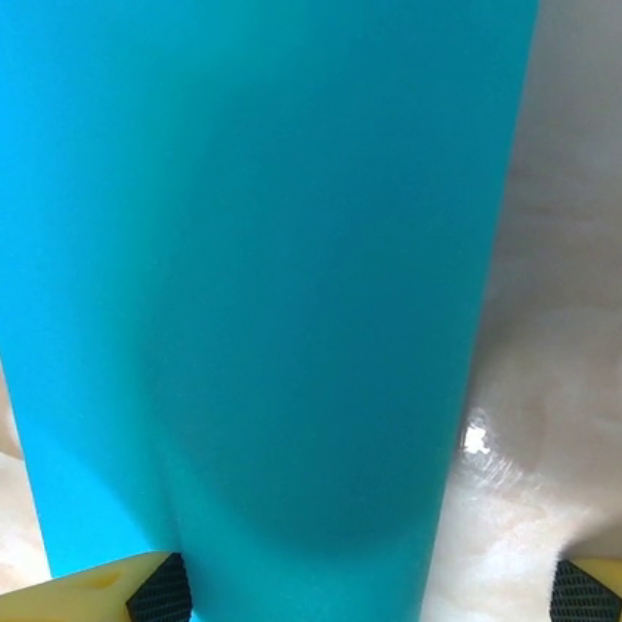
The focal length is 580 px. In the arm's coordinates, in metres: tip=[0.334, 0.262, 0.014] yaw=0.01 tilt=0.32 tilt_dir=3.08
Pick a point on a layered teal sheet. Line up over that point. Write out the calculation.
Layered teal sheet: pixel (232, 199)
Where the gripper would land: (382, 569)
Offset right in the image ≈ -0.021 m
Offset up in the image ≈ 0.059 m
Image right, in the arm's axes = (cos(yaw), sin(yaw)) = (cos(0.01), sin(0.01)) = (1.000, 0.010)
Image up, in the arm's axes = (-sin(yaw), cos(yaw)) = (-0.010, 1.000)
Move = offset right · image right + offset up · image up = -0.021 · (1.000, 0.010) + 0.059 · (-0.010, 1.000) = (-0.022, 0.059) m
Target = tip + move = (0.334, 0.262) + (-0.022, 0.059) = (0.312, 0.321) m
Length of the move = √((-0.022)² + 0.059²) = 0.063 m
Lined up already (within 0.02 m)? 0.063 ≥ 0.02, so no
